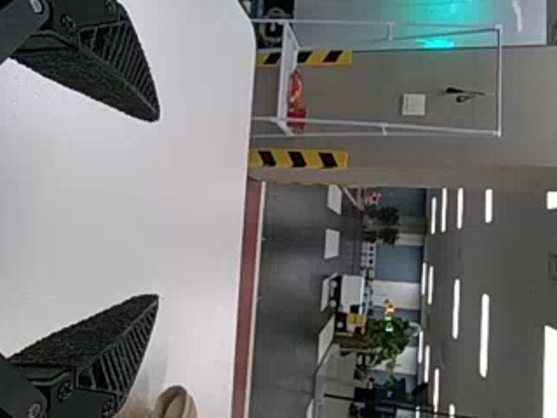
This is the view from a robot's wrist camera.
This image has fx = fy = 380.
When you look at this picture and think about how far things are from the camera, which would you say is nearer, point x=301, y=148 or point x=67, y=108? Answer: point x=67, y=108
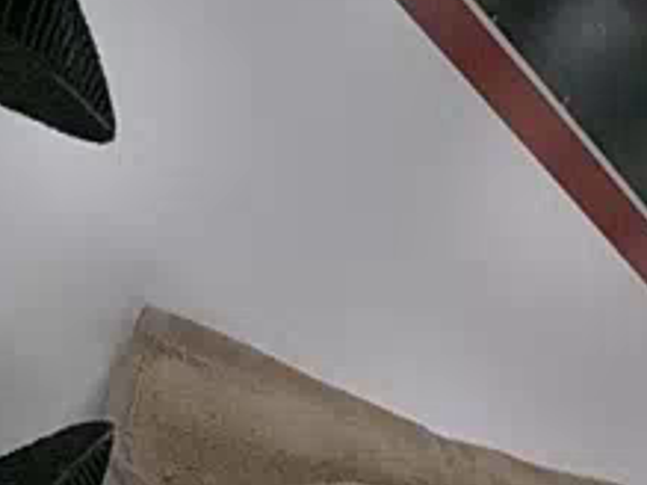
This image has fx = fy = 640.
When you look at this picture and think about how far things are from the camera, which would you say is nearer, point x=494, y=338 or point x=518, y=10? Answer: point x=494, y=338
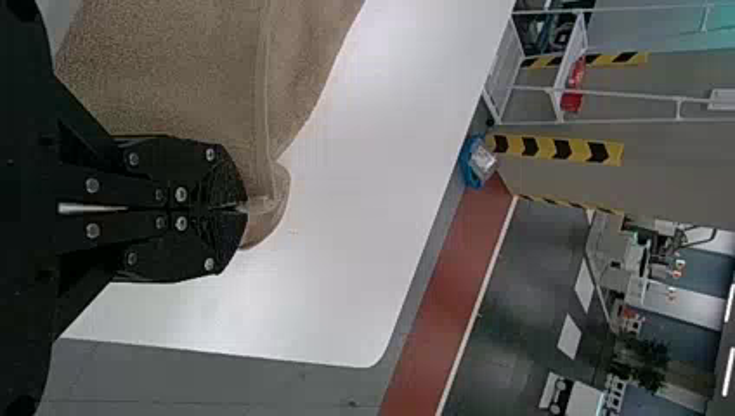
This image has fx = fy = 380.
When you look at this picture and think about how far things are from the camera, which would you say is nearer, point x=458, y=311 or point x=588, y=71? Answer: point x=588, y=71
